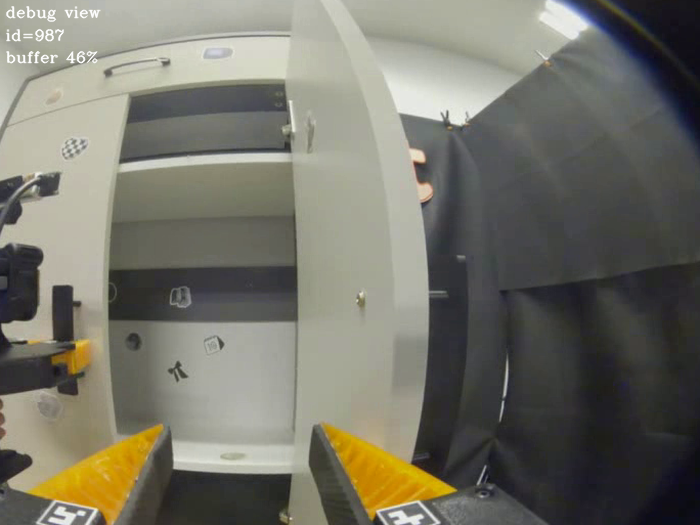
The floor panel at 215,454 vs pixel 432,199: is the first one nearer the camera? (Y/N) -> Y.
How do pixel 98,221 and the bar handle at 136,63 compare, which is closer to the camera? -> Pixel 98,221.
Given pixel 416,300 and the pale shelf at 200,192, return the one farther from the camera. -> The pale shelf at 200,192.
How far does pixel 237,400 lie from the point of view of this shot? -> Roughly 58.0 cm.
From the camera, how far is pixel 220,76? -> Roughly 39.1 cm.
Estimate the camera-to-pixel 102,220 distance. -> Roughly 31.1 cm.
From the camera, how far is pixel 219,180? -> Roughly 42.8 cm.
